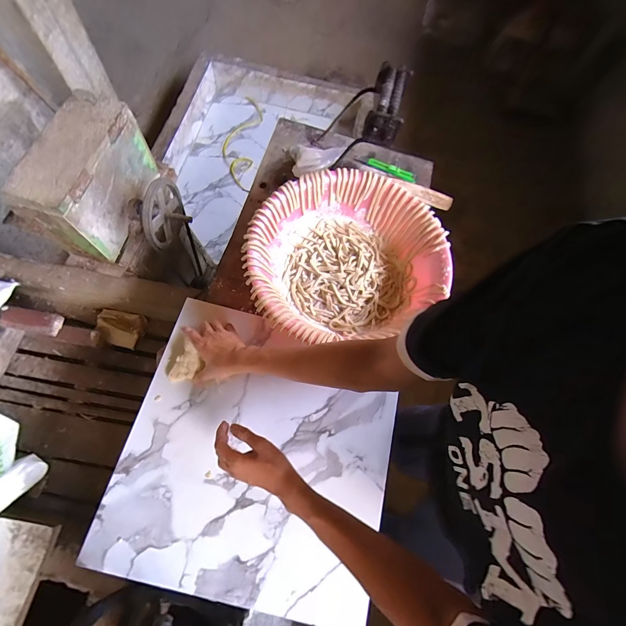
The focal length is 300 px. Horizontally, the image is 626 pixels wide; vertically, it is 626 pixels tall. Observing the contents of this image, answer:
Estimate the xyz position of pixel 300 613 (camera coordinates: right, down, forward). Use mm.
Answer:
(-20, 501, 494)

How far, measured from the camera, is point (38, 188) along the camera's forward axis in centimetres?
63.3

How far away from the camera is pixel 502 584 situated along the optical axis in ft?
0.918

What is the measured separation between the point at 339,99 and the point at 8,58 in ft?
5.240

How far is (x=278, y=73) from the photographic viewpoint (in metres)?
1.830

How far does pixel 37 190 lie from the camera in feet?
2.068

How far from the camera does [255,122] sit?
1999 millimetres

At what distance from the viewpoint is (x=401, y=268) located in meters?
0.719

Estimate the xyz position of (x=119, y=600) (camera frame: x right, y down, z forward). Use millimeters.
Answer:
(-340, 504, 521)

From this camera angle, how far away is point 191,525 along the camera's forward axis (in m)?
0.523

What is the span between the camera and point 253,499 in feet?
1.778

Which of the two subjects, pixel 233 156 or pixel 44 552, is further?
pixel 233 156

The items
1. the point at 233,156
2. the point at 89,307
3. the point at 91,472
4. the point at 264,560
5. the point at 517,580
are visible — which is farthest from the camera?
the point at 233,156

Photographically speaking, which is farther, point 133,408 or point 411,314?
point 133,408

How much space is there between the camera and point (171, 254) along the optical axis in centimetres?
104.9

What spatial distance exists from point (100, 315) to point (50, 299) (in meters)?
0.202

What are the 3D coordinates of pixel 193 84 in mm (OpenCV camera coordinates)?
(-686, -1317, 1708)

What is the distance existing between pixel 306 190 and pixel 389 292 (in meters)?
0.303

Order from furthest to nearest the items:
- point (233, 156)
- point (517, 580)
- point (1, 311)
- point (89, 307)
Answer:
point (233, 156) → point (89, 307) → point (1, 311) → point (517, 580)

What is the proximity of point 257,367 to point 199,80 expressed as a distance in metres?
2.036

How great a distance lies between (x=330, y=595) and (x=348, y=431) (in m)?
0.264

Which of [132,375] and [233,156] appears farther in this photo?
[233,156]

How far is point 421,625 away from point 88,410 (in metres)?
1.004
